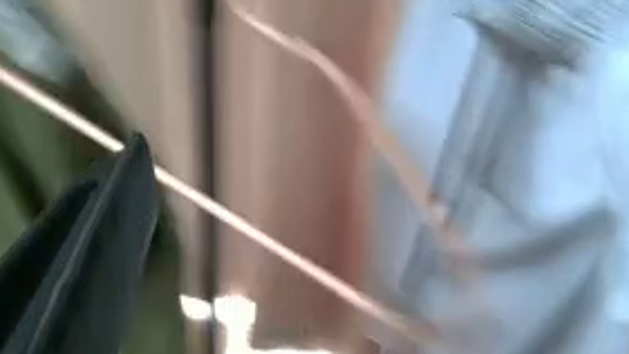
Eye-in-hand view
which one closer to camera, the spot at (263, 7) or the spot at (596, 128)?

the spot at (596, 128)

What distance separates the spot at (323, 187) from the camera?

102.8 cm

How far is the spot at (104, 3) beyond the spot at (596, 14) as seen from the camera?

66.3 cm

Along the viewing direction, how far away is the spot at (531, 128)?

37.2 cm

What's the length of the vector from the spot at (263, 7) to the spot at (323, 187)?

30.2 cm

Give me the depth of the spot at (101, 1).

94.3 cm

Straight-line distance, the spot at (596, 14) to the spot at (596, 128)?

4.6 cm

